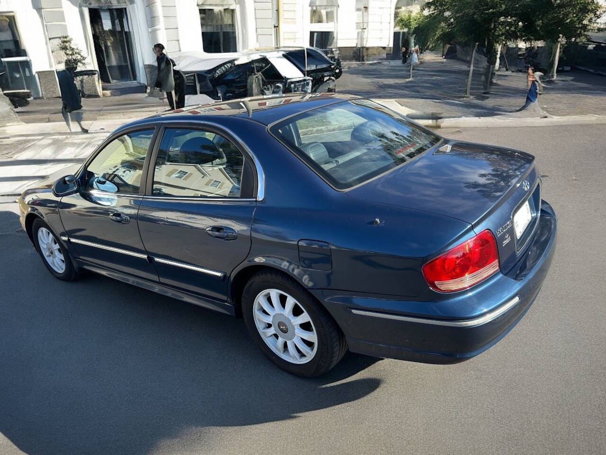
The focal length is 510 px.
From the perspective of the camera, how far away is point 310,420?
115 inches

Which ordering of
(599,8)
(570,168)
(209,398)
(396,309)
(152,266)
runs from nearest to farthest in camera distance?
(396,309) → (209,398) → (152,266) → (570,168) → (599,8)

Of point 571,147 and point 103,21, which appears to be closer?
point 571,147

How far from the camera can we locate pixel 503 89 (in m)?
17.1

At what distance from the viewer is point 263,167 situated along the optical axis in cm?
313

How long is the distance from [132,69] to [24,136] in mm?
9487

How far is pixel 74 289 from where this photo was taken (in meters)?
4.80

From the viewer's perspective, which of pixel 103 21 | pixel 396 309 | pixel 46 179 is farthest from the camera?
pixel 103 21

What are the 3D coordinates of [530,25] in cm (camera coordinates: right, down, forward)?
(624, -554, 1394)

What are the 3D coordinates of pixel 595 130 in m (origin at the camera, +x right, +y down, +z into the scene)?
(5.89, -1.95, 10.21)

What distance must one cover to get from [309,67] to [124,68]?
904cm

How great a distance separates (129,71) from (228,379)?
1985cm

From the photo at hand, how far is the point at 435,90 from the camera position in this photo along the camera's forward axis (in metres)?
17.4

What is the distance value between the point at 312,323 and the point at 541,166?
6.03 m

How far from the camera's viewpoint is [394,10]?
35562mm

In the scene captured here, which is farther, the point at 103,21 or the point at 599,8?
the point at 103,21

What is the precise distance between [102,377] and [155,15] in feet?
57.9

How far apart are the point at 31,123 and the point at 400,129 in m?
13.0

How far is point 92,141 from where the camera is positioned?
1112 cm

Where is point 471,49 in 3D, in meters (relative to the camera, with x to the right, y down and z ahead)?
(4.99, -5.25, 14.98)

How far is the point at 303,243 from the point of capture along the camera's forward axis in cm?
287

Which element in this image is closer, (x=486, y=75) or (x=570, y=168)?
(x=570, y=168)

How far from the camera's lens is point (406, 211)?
2715 mm
